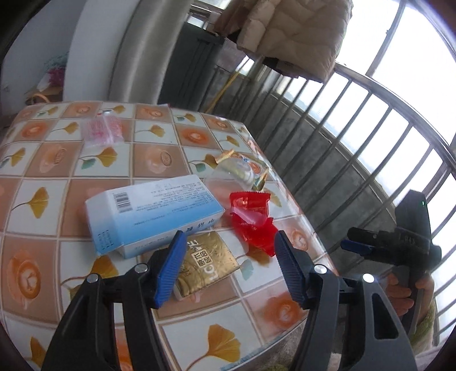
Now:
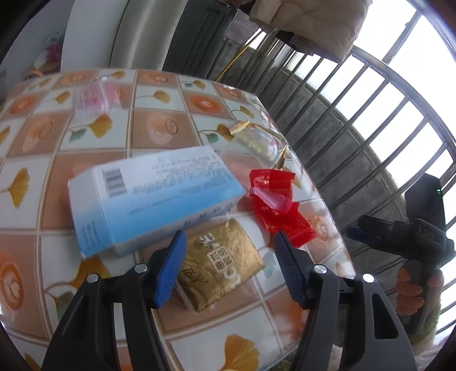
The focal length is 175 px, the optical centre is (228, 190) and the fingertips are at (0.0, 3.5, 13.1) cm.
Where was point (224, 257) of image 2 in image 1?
[205, 257]
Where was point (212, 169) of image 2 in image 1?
[197, 193]
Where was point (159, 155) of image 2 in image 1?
[156, 182]
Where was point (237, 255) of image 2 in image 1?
[215, 256]
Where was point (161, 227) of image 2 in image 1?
[157, 235]
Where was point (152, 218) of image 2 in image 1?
[151, 228]
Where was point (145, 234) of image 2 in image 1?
[146, 240]
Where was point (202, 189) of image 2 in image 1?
[189, 208]
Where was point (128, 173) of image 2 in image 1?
[133, 195]
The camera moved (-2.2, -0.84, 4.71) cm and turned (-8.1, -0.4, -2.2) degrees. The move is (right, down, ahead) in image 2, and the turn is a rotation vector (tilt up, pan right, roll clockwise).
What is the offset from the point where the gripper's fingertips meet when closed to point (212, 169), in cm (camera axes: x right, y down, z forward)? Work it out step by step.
In image 1: (197, 193)
Lens distortion: small
Without the rotation = (197, 193) rotated by (8.1, 0.4, 2.2) degrees = (198, 167)
Disparity in x = 198 - 212 = -14 px
Pixels from centre = 198 - 228 = -30 px
Depth = (focal length × move right - pixels from centre × move ahead) / disparity = (175 × (-2.2) - (-30) × 4.71) / (-14) = (-385 - (-141.3)) / (-14) = -243.7 / (-14) = 17.4 cm
Right of the camera = (x - centre x) × depth / focal length = (212 - 228) × 17.4 / 175 = -1.6 cm
Down from the camera = (y - centre y) × depth / focal length = (169 - 190) × 17.4 / 175 = -2.1 cm
Offset = (right, down, depth) - fingertips = (-1.6, -2.1, 17.4) - (0.0, 3.5, 13.1) = (-1.6, -5.6, 4.3) cm
Between the fingers? no
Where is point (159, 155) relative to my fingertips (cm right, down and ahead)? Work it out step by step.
In image 1: (156, 182)
Lens distortion: small
Without the rotation = (156, 182) rotated by (8.1, 0.4, 2.2) degrees = (157, 154)
Disparity in x = 157 - 159 = -2 px, too small to triangulate
Depth ≈ 15.3 cm
Right of the camera ≈ -6.5 cm
Down from the camera ≈ -3.4 cm
Offset = (right, down, depth) - fingertips = (-6.5, -3.4, 15.3) - (0.0, 3.5, 13.1) = (-6.5, -6.9, 2.2) cm
Between the fingers? no
